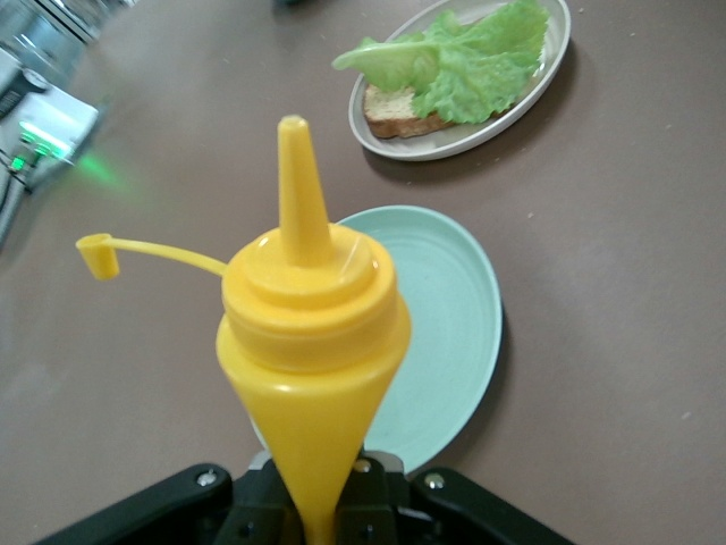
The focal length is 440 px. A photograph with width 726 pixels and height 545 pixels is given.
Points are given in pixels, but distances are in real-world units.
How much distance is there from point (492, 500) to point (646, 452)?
0.153 meters

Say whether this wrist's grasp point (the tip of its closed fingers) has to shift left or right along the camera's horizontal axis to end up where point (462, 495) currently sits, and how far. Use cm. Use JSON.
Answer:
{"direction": "right", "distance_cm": 3.4}

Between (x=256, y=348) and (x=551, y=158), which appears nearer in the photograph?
(x=256, y=348)

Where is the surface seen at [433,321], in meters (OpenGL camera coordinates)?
(0.045, -0.032, -0.292)

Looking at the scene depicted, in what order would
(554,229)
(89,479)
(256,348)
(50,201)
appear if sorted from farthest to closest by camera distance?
1. (50,201)
2. (89,479)
3. (554,229)
4. (256,348)

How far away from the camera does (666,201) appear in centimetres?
25.8

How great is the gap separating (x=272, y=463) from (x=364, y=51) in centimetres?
34.8

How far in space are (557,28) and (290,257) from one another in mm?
354

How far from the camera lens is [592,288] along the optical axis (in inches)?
10.09

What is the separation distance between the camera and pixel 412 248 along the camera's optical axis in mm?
324

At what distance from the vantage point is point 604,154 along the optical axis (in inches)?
11.53

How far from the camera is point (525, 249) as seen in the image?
0.291 meters

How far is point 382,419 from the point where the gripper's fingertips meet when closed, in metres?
0.120

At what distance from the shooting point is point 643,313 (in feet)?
0.776

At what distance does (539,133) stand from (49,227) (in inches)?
33.03

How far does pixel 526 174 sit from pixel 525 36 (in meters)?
0.110

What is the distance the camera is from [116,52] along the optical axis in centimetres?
115.6

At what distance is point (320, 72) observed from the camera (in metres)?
0.543

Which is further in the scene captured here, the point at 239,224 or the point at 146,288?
the point at 146,288

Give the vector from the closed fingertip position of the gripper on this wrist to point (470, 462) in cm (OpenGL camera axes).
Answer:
(7.0, -4.7, -8.3)

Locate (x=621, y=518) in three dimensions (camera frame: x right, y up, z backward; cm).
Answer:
(11.9, -11.3, -20.2)

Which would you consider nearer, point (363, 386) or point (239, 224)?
point (363, 386)

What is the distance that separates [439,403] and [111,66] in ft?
4.115

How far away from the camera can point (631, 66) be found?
0.315 meters

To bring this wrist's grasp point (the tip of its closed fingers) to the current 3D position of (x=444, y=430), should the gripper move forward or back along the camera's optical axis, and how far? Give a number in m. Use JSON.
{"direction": "forward", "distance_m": 0.078}

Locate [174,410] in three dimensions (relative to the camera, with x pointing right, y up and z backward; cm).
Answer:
(-17.3, -12.3, -39.4)

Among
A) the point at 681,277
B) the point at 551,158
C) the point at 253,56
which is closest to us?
the point at 681,277
